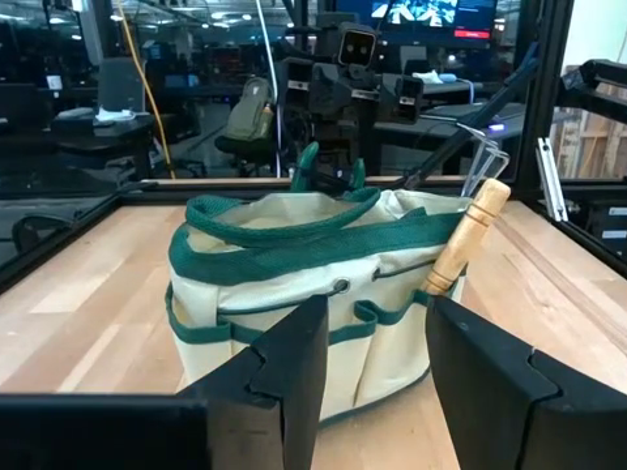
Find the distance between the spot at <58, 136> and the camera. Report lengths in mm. approximately 2135 millimeters
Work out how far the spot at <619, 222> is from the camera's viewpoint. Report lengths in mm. approximately 746 millimeters
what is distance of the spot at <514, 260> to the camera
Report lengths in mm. approximately 531 millimeters
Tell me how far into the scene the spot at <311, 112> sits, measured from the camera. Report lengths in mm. approximately 545 millimeters
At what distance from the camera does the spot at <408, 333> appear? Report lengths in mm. approximately 271 millimeters
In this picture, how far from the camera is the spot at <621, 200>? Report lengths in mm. approximately 733 millimeters
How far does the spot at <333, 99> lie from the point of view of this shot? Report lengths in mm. approximately 524 millimeters
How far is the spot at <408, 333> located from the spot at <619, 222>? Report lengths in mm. approximately 698 millimeters
